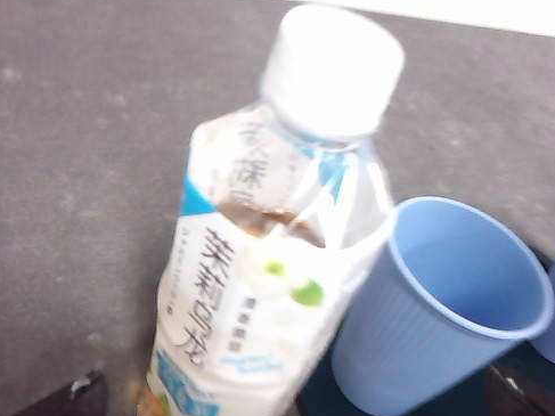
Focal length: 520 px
Q1. To aim the TCP right at the bottle at pixel (285, 222), is that up or down in the image? Use a full sentence.
A1. Seen from the hand camera, aiming at the bottle at pixel (285, 222) calls for a shift up.

Q2. The bottle at pixel (285, 222) — how far ahead of the fingertips along the approach axis? Round it. Use a full sentence.
A2. Projected onto the approach axis, the distance from the fingertips to the bottle at pixel (285, 222) comes to 1 inch.

